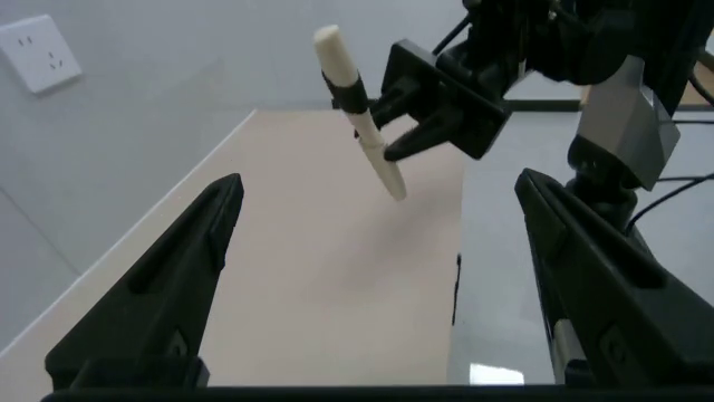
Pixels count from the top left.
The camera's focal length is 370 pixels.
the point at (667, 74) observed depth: 33.6 centimeters.
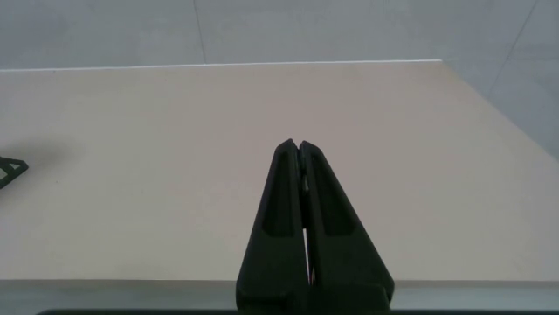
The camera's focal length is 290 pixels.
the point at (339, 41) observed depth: 66.3 centimeters.
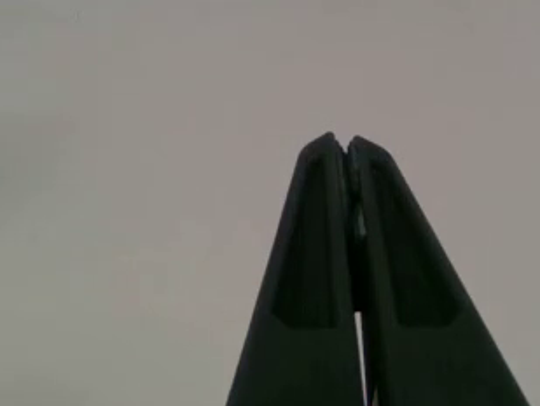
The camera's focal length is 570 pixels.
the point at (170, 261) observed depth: 39.1 centimeters.
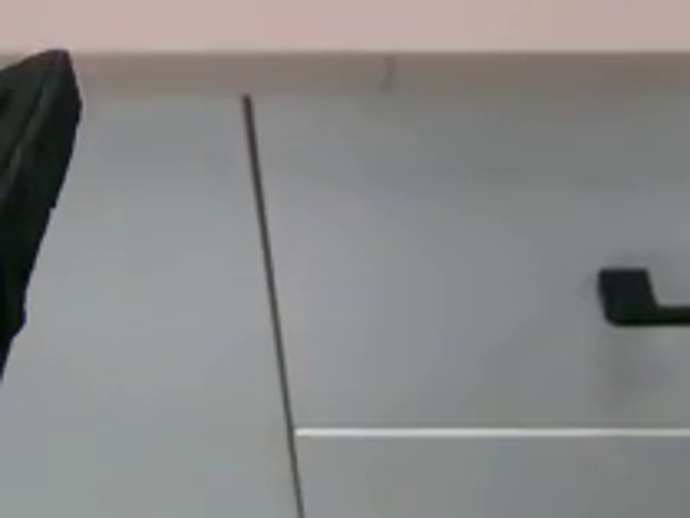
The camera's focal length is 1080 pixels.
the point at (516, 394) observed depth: 46.2 centimeters.
